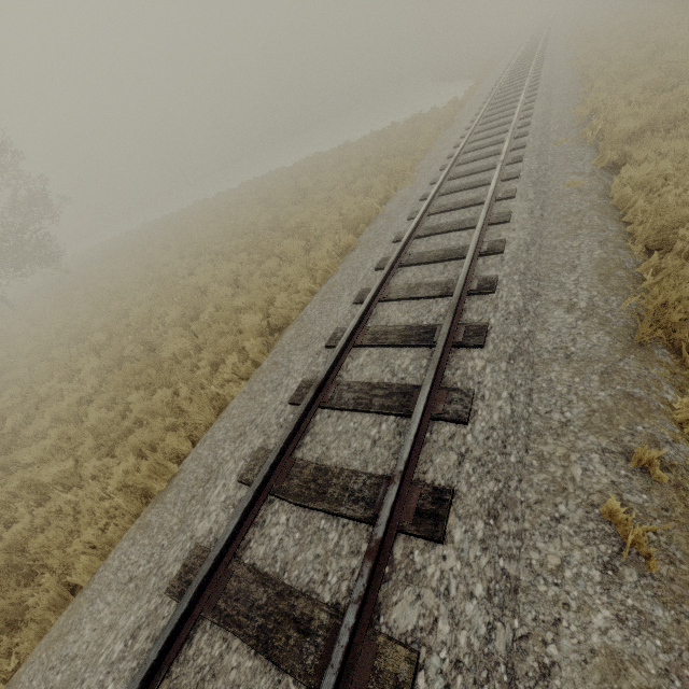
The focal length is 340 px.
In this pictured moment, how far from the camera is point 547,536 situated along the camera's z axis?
110 inches

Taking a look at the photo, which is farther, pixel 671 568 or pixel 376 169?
pixel 376 169

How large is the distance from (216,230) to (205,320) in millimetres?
10795

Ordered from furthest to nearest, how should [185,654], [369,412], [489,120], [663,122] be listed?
[489,120]
[663,122]
[369,412]
[185,654]

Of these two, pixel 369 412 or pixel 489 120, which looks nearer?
pixel 369 412

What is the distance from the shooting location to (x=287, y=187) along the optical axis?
2028cm

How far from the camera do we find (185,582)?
11.2ft

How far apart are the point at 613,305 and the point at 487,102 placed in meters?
16.0

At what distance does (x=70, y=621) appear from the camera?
3.80 meters

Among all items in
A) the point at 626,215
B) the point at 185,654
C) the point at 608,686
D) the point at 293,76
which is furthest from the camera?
the point at 293,76

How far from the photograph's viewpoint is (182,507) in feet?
14.6

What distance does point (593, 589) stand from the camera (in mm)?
2459

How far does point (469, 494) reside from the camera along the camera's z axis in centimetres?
311

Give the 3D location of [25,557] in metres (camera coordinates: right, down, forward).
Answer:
(-4.68, 3.12, 5.05)

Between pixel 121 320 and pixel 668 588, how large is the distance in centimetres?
1429

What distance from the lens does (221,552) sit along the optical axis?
3.36 meters

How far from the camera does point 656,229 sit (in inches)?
211

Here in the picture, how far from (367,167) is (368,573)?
1862 centimetres

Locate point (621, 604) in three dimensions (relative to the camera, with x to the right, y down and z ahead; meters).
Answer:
(1.89, 1.78, 2.35)

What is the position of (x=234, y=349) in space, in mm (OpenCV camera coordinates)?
(-2415, 106, 7539)

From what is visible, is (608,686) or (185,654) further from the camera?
(185,654)
